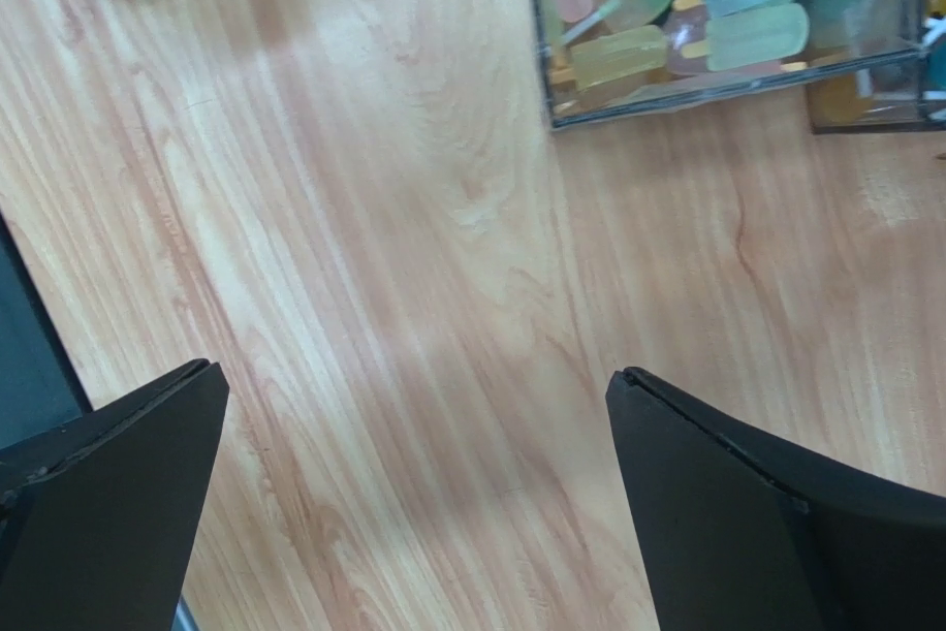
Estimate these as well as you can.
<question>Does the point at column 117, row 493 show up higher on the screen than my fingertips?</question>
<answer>no</answer>
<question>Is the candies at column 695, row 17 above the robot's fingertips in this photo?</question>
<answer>yes</answer>
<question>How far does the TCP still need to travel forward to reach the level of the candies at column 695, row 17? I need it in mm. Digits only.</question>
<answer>108</answer>
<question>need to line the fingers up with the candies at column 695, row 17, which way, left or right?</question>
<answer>right</answer>
